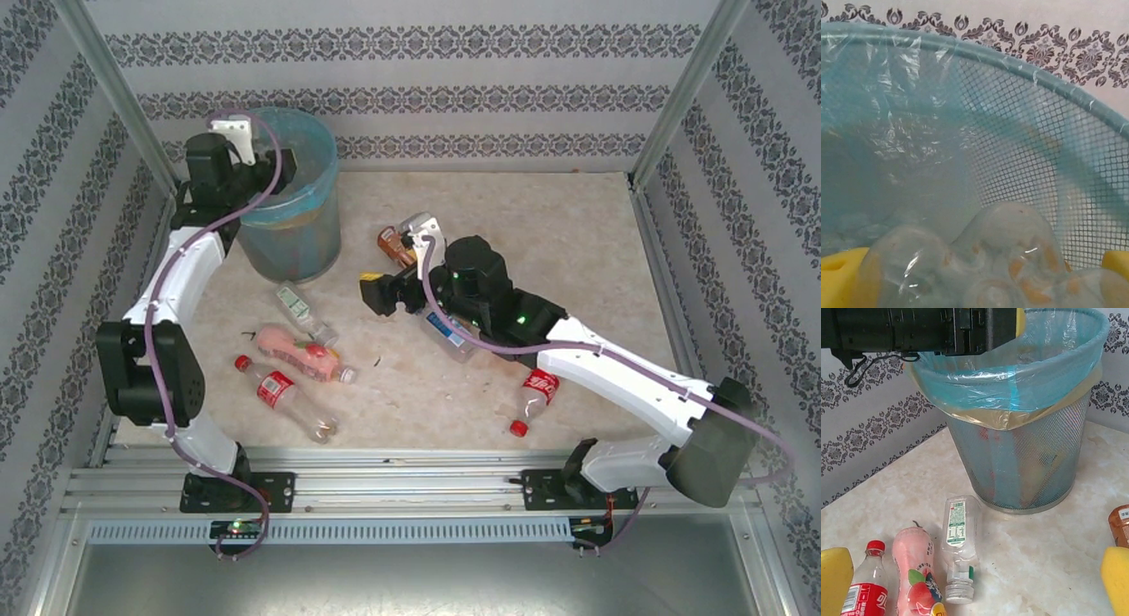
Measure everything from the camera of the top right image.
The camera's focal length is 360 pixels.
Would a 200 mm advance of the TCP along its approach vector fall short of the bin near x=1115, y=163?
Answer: No.
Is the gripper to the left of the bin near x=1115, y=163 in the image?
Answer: Yes.
